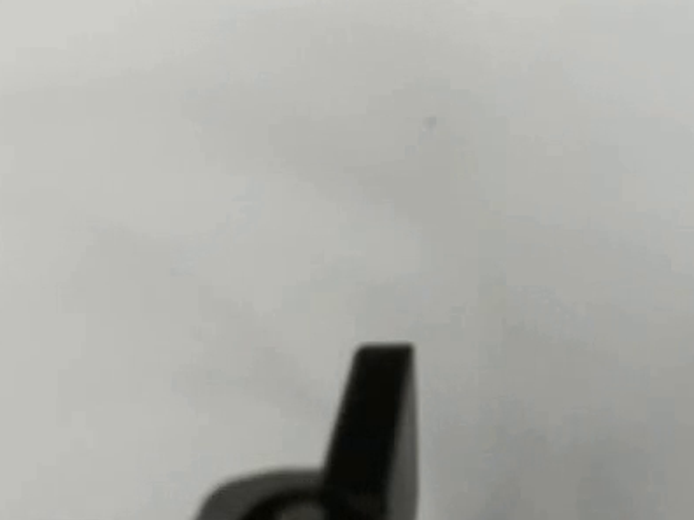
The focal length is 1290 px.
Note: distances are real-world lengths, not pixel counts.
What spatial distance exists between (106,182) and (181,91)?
0.110 ft

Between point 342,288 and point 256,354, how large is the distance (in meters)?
0.030

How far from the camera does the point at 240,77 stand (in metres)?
0.364

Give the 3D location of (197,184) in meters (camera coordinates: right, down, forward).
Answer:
(-0.041, -0.021, 0.367)

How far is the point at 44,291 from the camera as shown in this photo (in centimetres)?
37.9

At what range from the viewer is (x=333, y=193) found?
356 mm

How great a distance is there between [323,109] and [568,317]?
8.9 centimetres

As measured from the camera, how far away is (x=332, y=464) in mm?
130

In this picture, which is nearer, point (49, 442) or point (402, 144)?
point (402, 144)

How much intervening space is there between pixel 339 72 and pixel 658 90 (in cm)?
8.7

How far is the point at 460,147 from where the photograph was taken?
0.347 meters

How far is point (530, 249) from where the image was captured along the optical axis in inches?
13.41

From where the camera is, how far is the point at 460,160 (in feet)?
1.137

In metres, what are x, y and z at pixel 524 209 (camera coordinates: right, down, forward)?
(0.048, -0.014, 0.341)

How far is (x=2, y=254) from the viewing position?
38.3 cm

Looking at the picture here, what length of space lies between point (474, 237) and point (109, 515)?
5.07 inches

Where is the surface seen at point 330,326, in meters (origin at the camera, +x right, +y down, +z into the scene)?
(-0.004, 0.018, 0.356)

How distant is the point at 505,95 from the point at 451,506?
0.112 m

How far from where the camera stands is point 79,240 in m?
0.377
